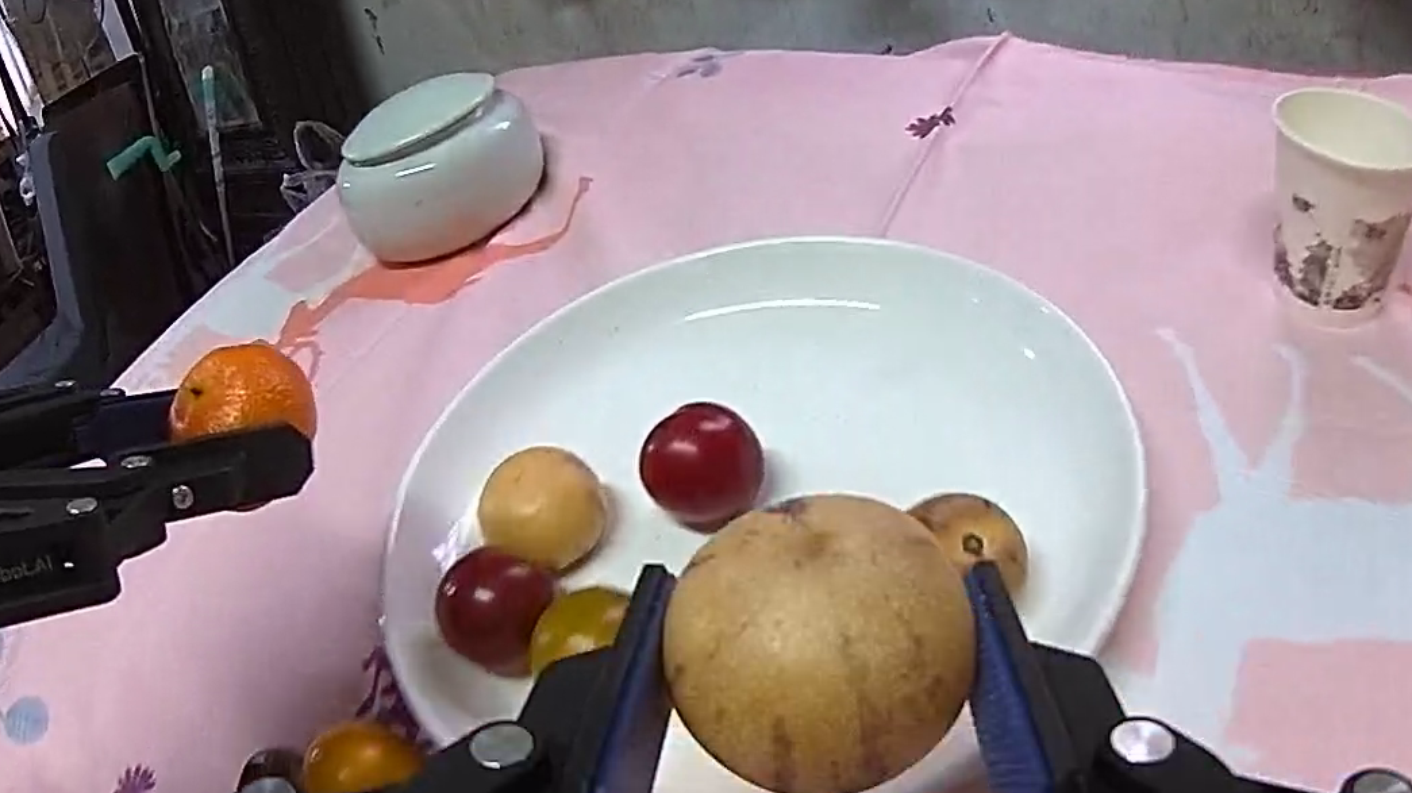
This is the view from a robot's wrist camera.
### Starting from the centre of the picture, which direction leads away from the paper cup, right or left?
left

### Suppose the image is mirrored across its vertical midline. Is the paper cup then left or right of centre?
left

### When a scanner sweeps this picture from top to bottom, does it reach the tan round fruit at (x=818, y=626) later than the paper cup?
yes

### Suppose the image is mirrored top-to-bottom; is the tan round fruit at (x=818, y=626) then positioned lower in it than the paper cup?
no

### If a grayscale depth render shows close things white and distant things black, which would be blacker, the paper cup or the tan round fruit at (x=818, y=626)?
the paper cup

